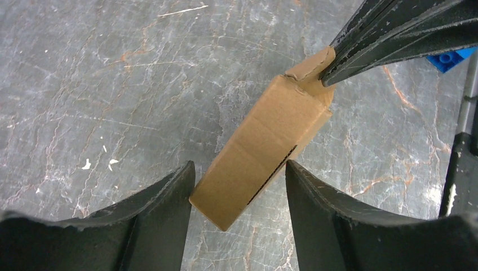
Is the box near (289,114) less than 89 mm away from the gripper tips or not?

yes

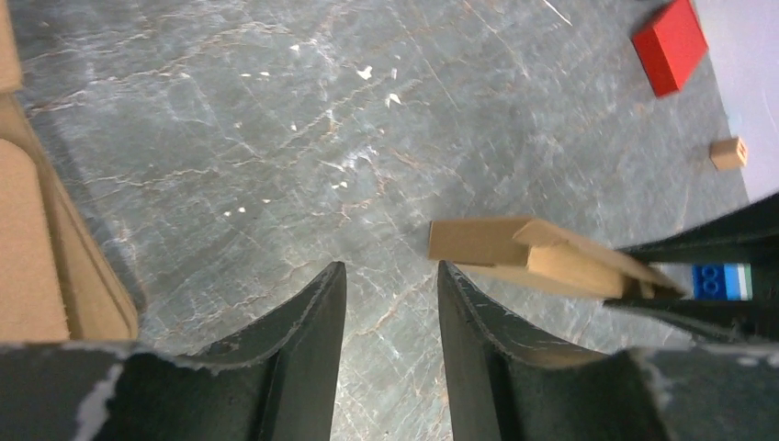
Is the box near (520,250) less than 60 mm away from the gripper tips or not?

no

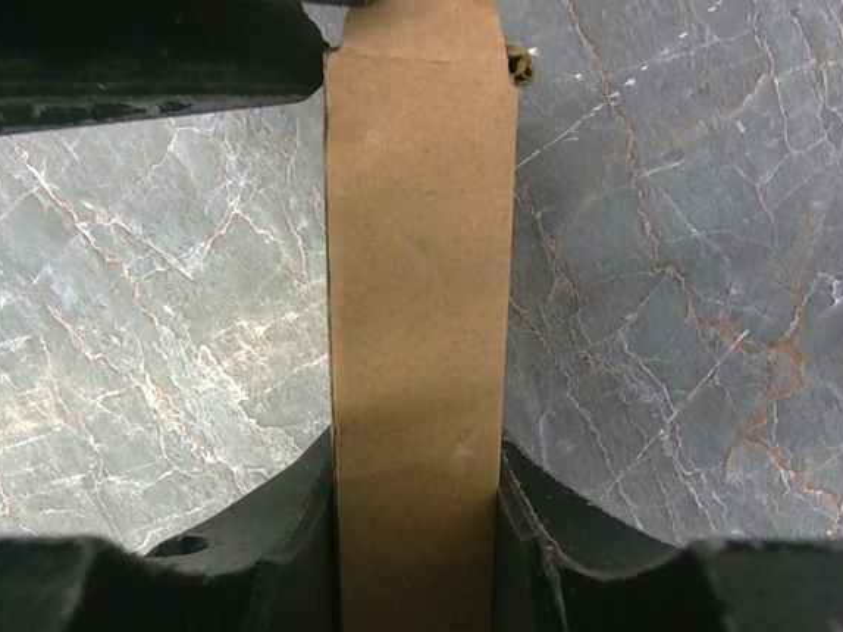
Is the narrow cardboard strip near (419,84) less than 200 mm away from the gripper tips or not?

yes

